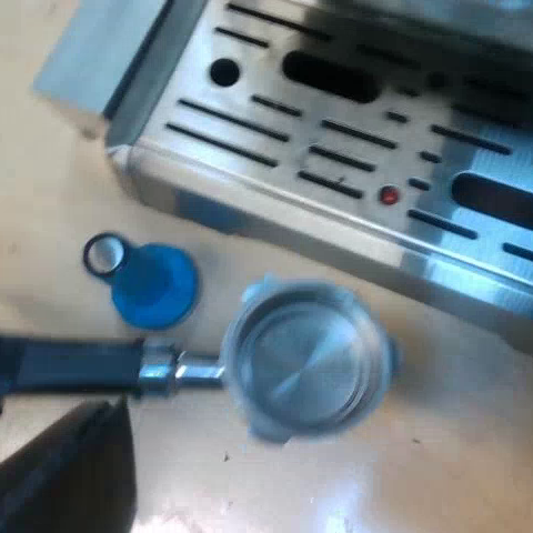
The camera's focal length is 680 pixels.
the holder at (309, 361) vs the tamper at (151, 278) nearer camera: holder
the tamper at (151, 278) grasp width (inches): 1.9
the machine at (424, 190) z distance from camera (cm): 33.9
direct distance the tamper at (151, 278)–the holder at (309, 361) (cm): 12.7
